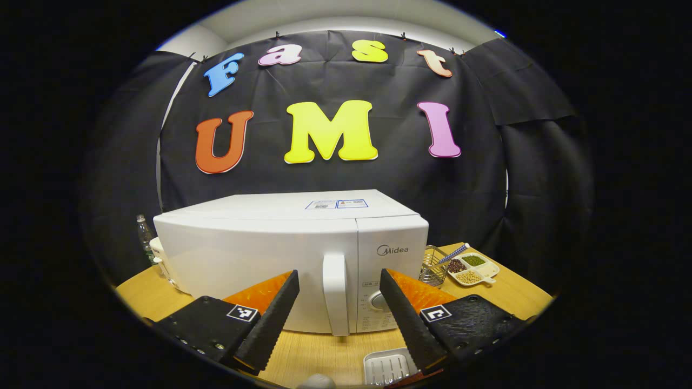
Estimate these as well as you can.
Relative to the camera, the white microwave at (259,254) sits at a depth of 15.3 cm.
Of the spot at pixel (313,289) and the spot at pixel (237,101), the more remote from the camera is the spot at pixel (237,101).
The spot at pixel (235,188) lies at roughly 57.5 cm from the camera.
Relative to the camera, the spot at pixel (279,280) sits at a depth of 12.1 cm.
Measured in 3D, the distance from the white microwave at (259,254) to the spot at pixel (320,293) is 8.2 cm.
